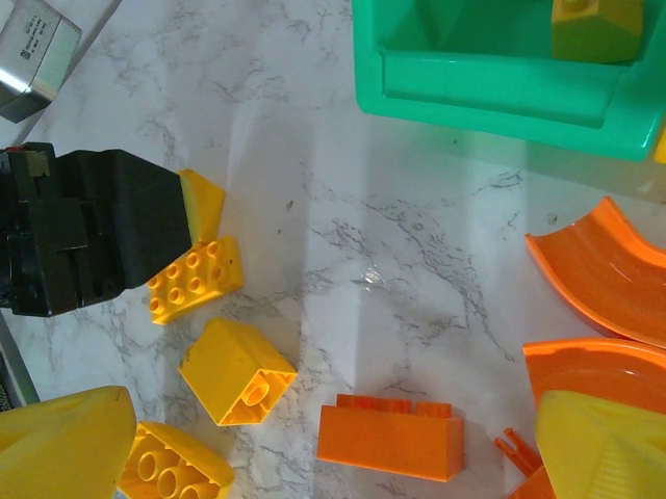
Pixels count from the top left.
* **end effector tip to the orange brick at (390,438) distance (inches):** 2.3
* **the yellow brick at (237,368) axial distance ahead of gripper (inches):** 2.8
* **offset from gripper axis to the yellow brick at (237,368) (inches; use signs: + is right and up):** (-1.7, -1.9)
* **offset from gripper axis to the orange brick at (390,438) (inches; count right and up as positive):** (0.7, -1.8)
